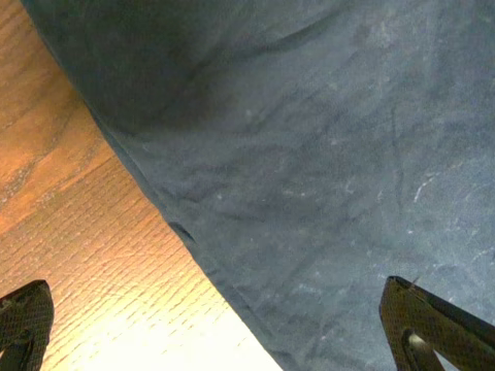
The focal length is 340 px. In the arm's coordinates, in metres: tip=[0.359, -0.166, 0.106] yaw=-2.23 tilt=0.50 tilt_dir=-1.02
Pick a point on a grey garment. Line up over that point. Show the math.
Grey garment: at (323, 127)
Where the gripper would land: (179, 248)
Gap right in the picture: about 0.088 m
Gap up in the picture: about 0.076 m
Picture right, in the arm's axes = (cos(yaw), sin(yaw)) = (cos(-2.23), sin(-2.23)) = (-0.612, -0.790)
Picture up, in the arm's axes = (-sin(yaw), cos(yaw)) = (0.790, -0.612)
Move = gap right * picture right + gap up * picture up = 0.088 * (-0.612, -0.790) + 0.076 * (0.790, -0.612) = (0.006, -0.116) m
Target = tip + move = (0.359, -0.166) + (0.006, -0.116) = (0.365, -0.282) m
Length of the move = sqrt(0.006^2 + (-0.116)^2) = 0.116 m
Lined up before the move (within 0.02 m)? 0.116 >= 0.02, so no
